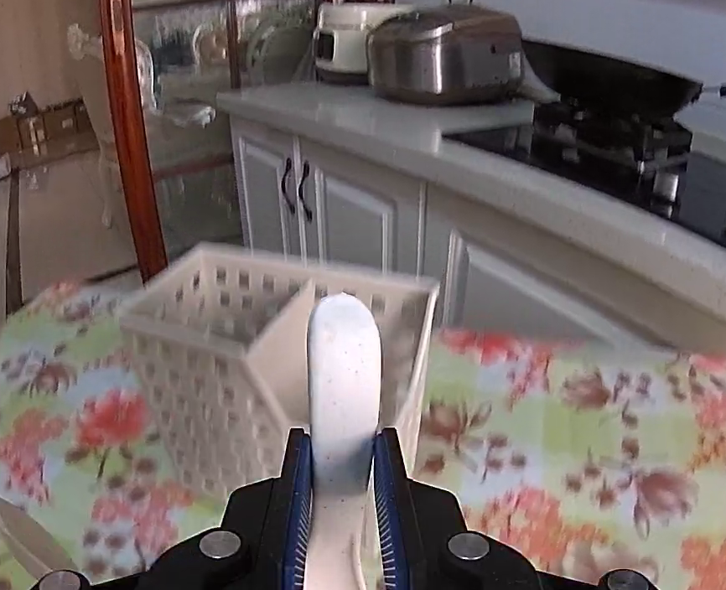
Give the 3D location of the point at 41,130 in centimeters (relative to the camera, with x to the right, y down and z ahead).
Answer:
(-269.9, -144.0, 363.4)

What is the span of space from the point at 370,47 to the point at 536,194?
0.587 meters

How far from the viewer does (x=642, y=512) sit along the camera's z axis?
0.929 feet

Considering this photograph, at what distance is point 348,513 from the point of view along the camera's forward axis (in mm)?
122

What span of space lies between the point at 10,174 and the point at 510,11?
13.859 feet

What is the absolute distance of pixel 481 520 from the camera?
0.290 meters

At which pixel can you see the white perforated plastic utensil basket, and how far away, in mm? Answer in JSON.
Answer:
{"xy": [217, 354], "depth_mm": 216}

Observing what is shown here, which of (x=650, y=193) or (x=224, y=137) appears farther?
(x=224, y=137)

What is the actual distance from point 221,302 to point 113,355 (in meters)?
0.206

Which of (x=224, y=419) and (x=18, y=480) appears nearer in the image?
(x=224, y=419)

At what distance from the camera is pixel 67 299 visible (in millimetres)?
515

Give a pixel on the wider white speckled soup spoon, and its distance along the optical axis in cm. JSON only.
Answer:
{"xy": [339, 463], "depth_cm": 11.9}

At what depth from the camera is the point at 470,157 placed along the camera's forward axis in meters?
0.638

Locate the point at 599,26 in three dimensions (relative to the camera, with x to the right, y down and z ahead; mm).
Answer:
(494, -561, 893)

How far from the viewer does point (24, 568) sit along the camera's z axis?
240 millimetres

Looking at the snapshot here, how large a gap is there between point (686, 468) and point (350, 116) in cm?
74.0

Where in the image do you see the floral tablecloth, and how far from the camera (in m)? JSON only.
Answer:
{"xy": [586, 480], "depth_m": 0.310}

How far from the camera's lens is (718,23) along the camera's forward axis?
681 millimetres

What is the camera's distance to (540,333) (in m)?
0.612

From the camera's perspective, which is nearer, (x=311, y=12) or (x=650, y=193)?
(x=650, y=193)
